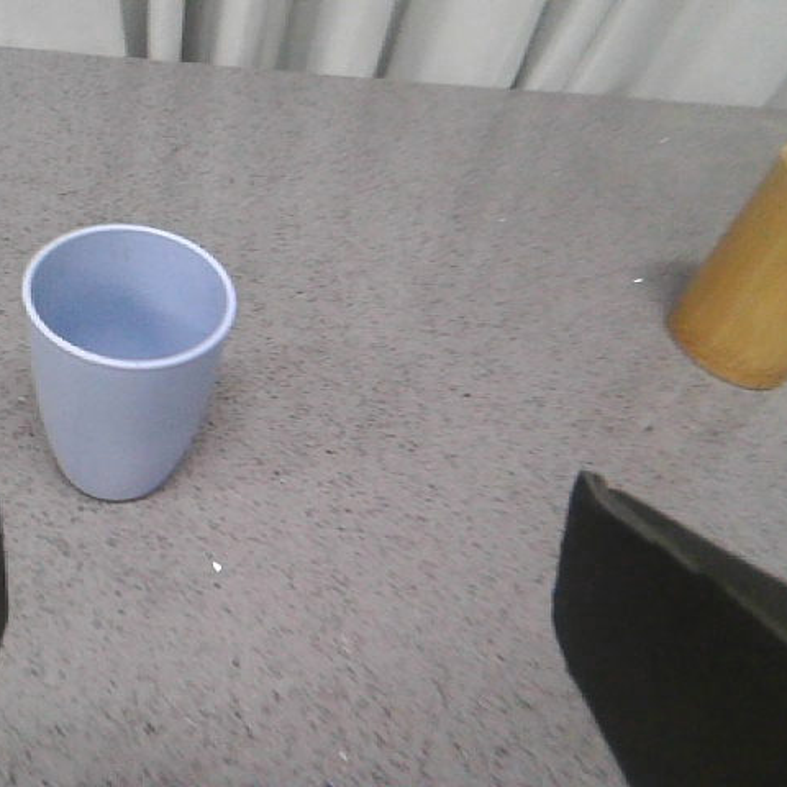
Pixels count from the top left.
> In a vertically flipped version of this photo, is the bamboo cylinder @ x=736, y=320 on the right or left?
right
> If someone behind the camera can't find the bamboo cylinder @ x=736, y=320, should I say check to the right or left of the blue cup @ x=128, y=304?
right
